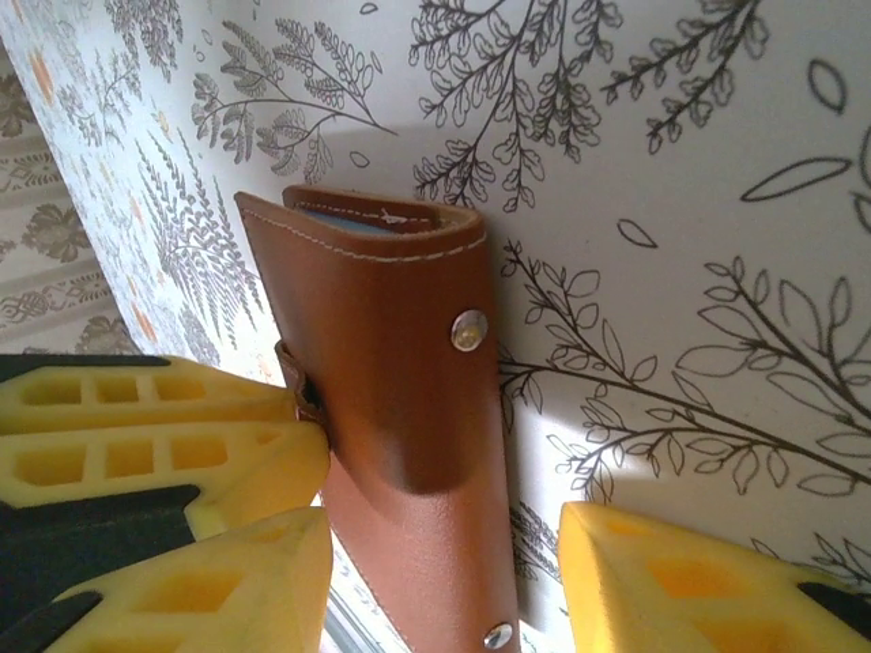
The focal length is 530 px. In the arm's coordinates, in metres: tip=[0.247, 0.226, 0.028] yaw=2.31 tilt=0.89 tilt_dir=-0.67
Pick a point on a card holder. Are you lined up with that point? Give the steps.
Card holder: pixel (379, 282)
Going straight down, the gripper lands at: (465, 514)
Gap right in the picture ≈ -0.013 m
Gap up in the picture ≈ 0.044 m
Picture right, in the arm's axes = (cos(yaw), sin(yaw)) = (cos(2.31), sin(2.31)) = (-0.674, 0.739)
Picture up, in the arm's axes = (-sin(yaw), cos(yaw)) = (-0.739, -0.674)
Move = gap right × picture right + gap up × picture up = -0.013 × (-0.674, 0.739) + 0.044 × (-0.739, -0.674) = (-0.024, -0.039) m
Goal = tip + move = (0.247, 0.226) + (-0.024, -0.039) = (0.223, 0.187) m
Length of the move = √((-0.024)² + (-0.039)²) = 0.046 m
Lined up (within 0.02 m)? 0.046 ≥ 0.02, so no
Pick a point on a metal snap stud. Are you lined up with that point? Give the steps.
Metal snap stud: pixel (470, 325)
Going straight down, the gripper lands at: (465, 514)
Gap right in the picture ≈ -0.004 m
Gap up in the picture ≈ 0.037 m
Picture right, in the arm's axes = (cos(yaw), sin(yaw)) = (cos(2.31), sin(2.31)) = (-0.674, 0.739)
Picture up, in the arm's axes = (-sin(yaw), cos(yaw)) = (-0.739, -0.674)
Move = gap right × picture right + gap up × picture up = -0.004 × (-0.674, 0.739) + 0.037 × (-0.739, -0.674) = (-0.025, -0.028) m
Goal = tip + move = (0.247, 0.226) + (-0.025, -0.028) = (0.222, 0.198) m
Length of the move = √((-0.025)² + (-0.028)²) = 0.038 m
Lined up (within 0.02 m)? 0.038 ≥ 0.02, so no
